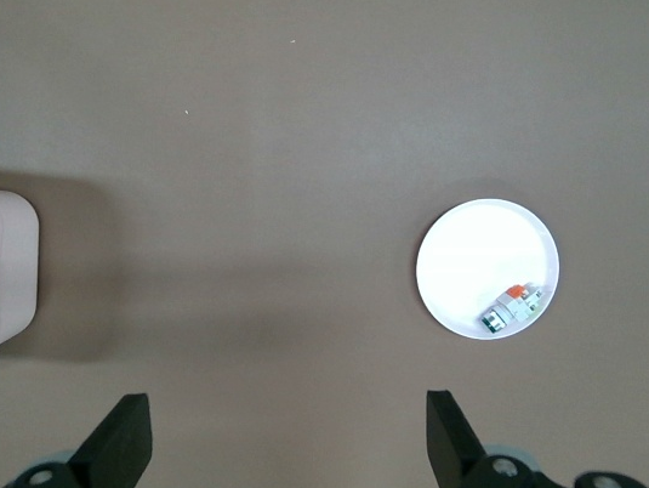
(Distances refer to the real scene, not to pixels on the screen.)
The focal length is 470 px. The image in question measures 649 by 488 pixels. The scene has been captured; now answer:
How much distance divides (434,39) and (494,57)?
0.264ft

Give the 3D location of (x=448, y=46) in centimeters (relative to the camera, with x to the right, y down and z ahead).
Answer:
(16.0, -25.6, 60.0)

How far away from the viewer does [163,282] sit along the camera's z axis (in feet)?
2.094

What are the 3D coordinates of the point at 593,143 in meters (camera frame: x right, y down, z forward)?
(0.352, -0.131, 0.609)

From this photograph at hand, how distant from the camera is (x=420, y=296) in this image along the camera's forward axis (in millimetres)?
634

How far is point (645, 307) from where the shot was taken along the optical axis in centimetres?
62.9

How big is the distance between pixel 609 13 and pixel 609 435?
56.0 centimetres

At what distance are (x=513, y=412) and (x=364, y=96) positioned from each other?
1.547 feet

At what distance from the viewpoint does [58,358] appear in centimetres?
65.2

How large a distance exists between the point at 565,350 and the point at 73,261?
0.681m

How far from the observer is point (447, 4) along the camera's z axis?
594 mm

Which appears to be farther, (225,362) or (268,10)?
(225,362)

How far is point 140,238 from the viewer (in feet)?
2.077

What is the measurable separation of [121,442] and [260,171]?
0.516 meters

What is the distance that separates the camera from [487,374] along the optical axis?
2.109 feet

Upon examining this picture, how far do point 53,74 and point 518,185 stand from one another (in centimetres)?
63.5

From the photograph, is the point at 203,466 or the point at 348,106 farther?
the point at 203,466

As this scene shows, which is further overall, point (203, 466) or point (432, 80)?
point (203, 466)

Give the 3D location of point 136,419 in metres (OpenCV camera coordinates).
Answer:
(-0.056, 0.052, 0.139)

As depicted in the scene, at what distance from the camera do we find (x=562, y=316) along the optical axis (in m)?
0.633

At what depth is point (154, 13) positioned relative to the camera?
0.602 metres
